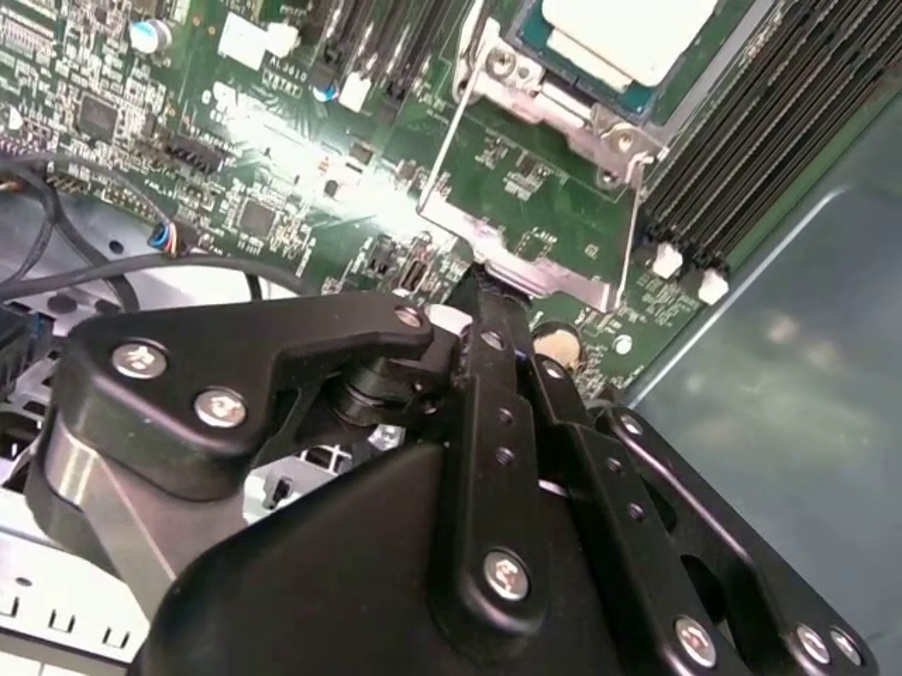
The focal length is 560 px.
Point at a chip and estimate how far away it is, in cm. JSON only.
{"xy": [99, 119], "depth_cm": 18.3}
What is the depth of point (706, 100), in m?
0.174
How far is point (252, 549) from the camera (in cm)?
5.8
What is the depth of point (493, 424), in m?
0.089
